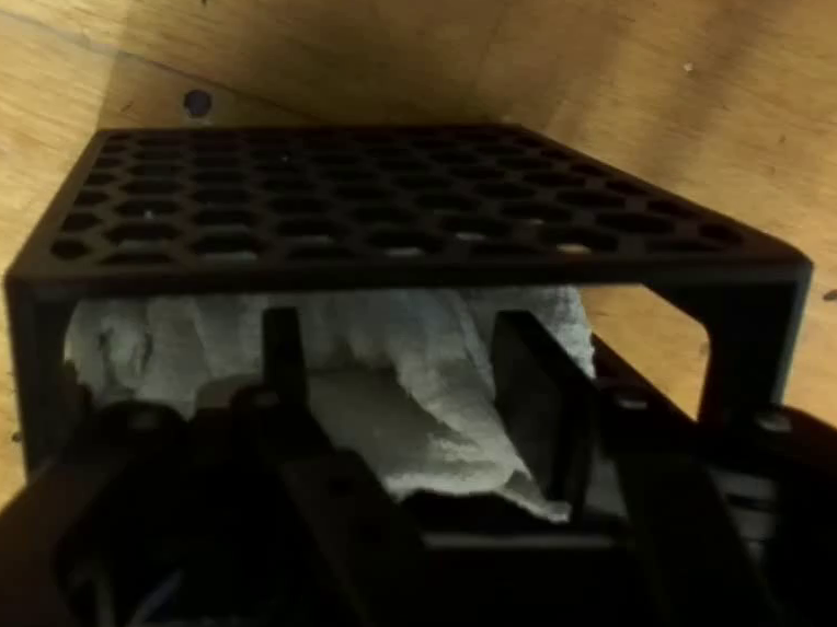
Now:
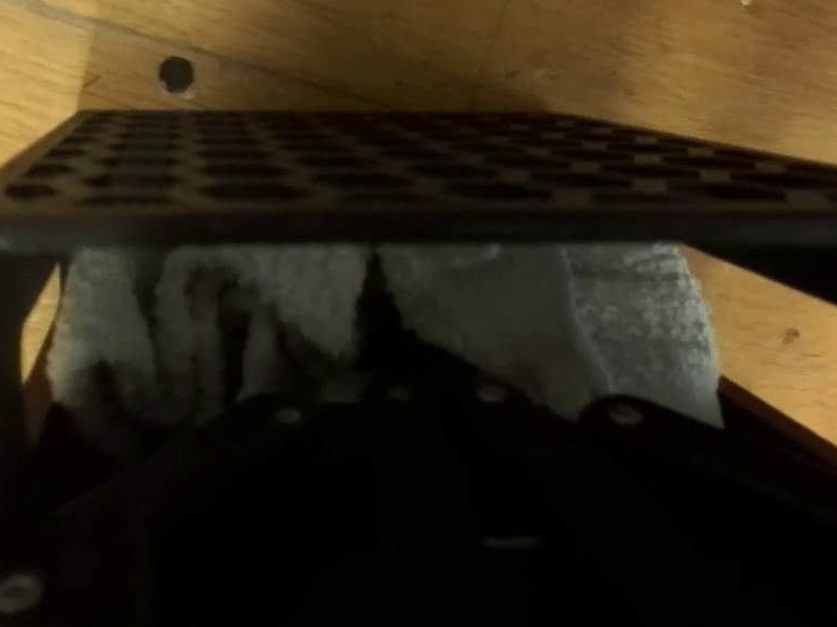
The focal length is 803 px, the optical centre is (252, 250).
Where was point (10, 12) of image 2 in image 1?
[60, 45]
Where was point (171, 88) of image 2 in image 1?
[193, 114]
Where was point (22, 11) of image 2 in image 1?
[70, 44]
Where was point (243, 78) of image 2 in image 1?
[255, 109]
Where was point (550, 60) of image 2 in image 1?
[517, 108]
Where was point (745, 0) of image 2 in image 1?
[688, 66]
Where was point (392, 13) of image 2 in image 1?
[385, 62]
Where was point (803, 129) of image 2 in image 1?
[730, 177]
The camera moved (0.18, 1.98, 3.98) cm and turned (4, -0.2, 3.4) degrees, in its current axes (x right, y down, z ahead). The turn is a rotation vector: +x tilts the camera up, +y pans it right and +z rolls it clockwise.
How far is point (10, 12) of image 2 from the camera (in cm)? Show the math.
Same point in image 1: (60, 45)
Lens distortion: small
Corrected for the turn = (60, 45) rotated by (-4, 0.2, -3.4) degrees = (56, 115)
Shift in y = 115 − 12 = 103 px
Pixels from centre = 115 − 250 = -135 px
Depth = (focal length × move down − pixels from centre × move ahead) / shift = (803 × 1.98 − (-135) × 3.98) / 103 = (1589.94 − (-537.3)) / 103 = 2127.24 / 103 = 20.7 cm
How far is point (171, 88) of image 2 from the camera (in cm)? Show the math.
Same point in image 1: (193, 114)
Lens distortion: small
Corrected for the turn = (193, 114) rotated by (-4, 0.2, -3.4) degrees = (190, 175)
Shift in y = 175 − 88 = 87 px
Pixels from centre = 175 − 250 = -75 px
Depth = (focal length × move down − pixels from centre × move ahead) / shift = (803 × 1.98 − (-75) × 3.98) / 87 = (1589.94 − (-298.5)) / 87 = 1888.44 / 87 = 21.7 cm
